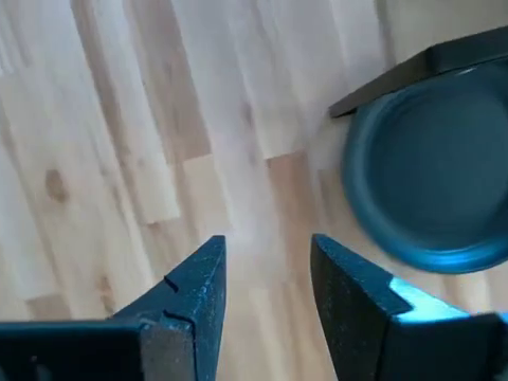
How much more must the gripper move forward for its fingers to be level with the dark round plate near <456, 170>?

approximately 0.204 m

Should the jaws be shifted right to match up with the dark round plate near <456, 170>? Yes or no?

yes

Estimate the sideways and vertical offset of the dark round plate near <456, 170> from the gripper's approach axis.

0.189 m to the right; 0.036 m down

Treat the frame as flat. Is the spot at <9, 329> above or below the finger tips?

below

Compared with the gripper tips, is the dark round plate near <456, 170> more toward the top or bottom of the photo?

top

